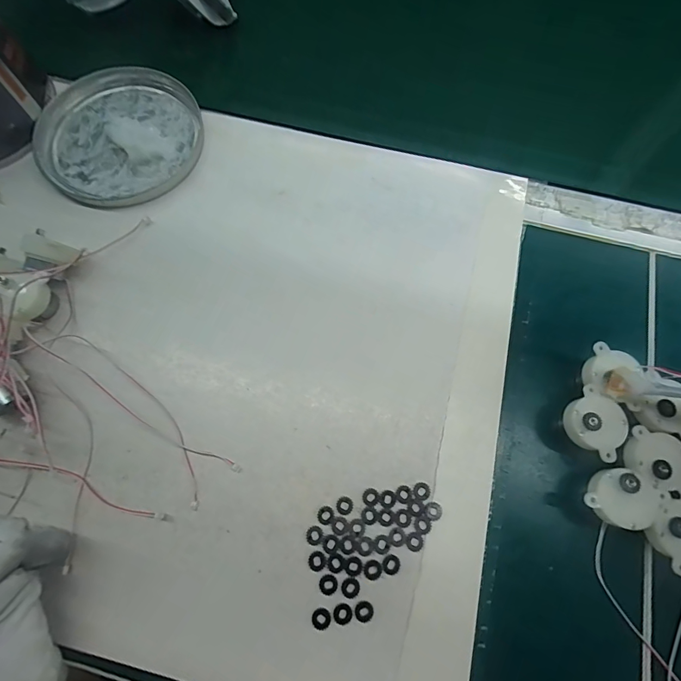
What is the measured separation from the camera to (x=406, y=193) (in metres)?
0.317

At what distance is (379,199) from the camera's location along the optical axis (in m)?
0.317

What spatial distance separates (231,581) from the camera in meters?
0.228

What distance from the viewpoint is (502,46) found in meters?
0.772

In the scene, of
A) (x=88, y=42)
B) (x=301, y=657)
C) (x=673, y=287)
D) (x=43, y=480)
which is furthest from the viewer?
(x=88, y=42)

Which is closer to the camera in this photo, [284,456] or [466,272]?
[284,456]

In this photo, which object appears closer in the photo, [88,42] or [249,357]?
[249,357]

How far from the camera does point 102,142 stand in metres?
0.322

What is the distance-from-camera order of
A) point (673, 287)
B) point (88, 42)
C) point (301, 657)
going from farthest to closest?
point (88, 42), point (673, 287), point (301, 657)

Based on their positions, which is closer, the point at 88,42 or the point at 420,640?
the point at 420,640

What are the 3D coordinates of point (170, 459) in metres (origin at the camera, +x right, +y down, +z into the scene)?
(-0.107, 0.075, 0.247)

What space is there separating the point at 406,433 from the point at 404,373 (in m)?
0.041

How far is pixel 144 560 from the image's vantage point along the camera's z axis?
22.8 centimetres

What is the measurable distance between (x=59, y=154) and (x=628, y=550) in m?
0.496

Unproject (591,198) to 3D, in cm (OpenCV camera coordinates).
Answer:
(20.1, -11.3, 31.4)

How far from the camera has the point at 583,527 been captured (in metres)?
0.239

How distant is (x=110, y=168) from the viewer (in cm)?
31.5

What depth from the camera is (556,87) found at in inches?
31.09

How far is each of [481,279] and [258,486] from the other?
0.213 metres

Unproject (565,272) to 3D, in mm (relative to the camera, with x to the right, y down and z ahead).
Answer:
(169, -51, 294)

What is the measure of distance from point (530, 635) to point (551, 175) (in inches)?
35.74

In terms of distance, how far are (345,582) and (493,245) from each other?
25.3 cm

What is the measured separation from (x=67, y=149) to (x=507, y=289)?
14.54 inches
